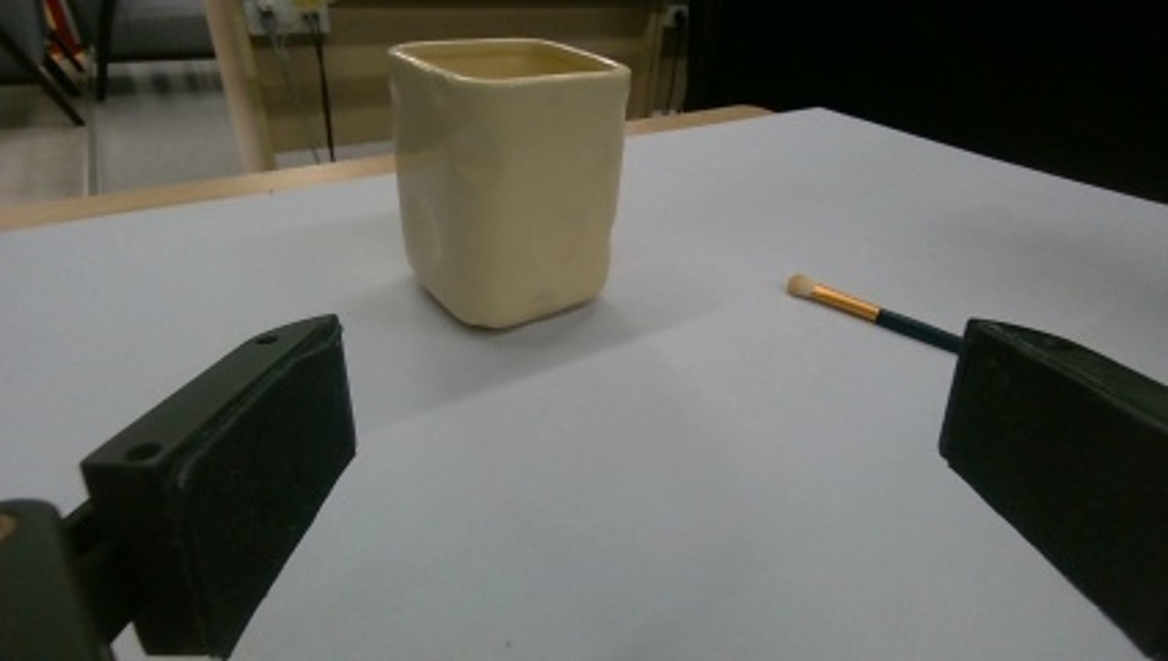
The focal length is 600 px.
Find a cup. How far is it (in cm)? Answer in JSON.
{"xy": [508, 103], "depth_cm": 21.3}
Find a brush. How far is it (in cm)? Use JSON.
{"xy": [805, 287], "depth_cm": 32.0}
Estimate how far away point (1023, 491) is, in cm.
8.0
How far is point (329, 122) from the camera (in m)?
1.489
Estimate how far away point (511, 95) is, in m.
0.212
